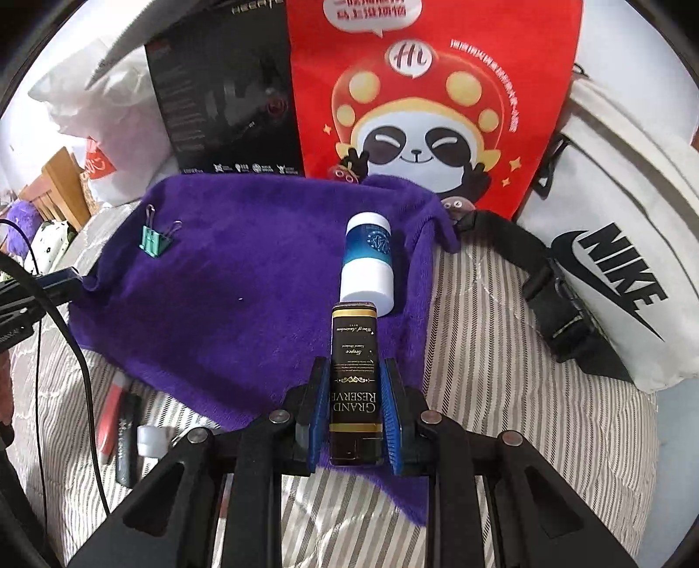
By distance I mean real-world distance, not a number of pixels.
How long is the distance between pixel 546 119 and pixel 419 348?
0.685 feet

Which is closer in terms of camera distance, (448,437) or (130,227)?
(448,437)

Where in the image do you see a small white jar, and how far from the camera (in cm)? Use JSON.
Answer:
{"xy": [150, 439], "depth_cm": 12.1}

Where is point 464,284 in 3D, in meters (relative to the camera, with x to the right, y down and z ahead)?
(0.093, -0.010, 0.214)

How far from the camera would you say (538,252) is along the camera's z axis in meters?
0.201

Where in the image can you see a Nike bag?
(612, 271)

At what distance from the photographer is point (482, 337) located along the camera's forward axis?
18.7 centimetres

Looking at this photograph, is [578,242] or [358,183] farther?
[358,183]

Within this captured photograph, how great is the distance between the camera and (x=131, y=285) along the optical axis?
0.207 metres

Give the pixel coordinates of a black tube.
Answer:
(127,432)

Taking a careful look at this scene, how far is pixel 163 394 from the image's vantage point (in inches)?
6.17

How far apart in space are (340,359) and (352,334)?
1.4cm

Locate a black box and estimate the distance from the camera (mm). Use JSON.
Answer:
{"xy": [353, 372], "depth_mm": 112}

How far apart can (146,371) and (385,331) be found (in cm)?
16.7

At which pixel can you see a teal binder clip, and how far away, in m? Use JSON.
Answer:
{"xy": [153, 239], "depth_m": 0.220}

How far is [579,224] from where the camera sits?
16.5cm

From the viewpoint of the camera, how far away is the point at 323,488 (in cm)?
13.1

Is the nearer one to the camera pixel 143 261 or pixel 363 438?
pixel 363 438

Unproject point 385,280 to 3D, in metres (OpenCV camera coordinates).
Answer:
(0.019, -0.010, 0.169)

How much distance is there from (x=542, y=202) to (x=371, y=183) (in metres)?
0.166

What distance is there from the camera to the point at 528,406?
0.510 ft

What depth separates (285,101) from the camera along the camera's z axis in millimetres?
206

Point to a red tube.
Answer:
(109, 413)
